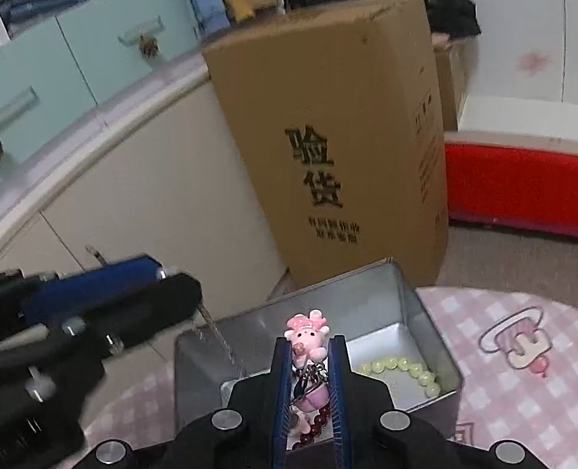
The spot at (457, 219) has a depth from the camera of 51 in.
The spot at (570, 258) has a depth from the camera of 39 in.
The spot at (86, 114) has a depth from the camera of 28 in.
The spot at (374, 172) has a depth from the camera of 32 in.
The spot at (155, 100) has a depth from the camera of 31 in.
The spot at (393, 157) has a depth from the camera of 30 in.
